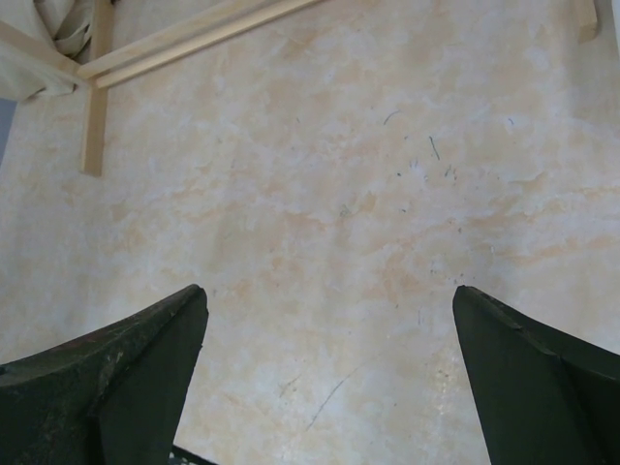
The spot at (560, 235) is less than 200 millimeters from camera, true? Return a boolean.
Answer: false
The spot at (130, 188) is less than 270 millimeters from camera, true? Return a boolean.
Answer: false
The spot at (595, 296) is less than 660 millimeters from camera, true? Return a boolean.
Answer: true
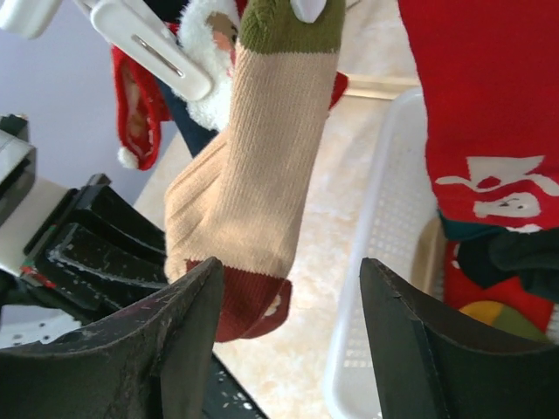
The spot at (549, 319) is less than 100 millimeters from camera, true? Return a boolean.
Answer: false
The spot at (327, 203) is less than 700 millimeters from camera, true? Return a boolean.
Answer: true
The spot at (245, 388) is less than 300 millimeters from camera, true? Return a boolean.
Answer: false
